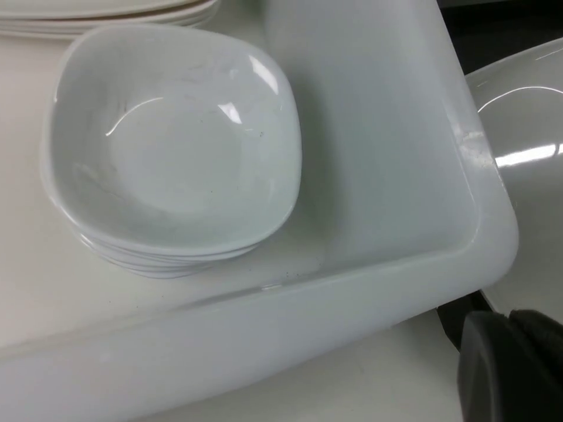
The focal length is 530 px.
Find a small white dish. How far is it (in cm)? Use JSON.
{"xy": [172, 147], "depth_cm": 28.2}
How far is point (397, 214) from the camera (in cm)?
27.5
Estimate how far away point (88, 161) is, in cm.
25.7
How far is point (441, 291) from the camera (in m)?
0.209
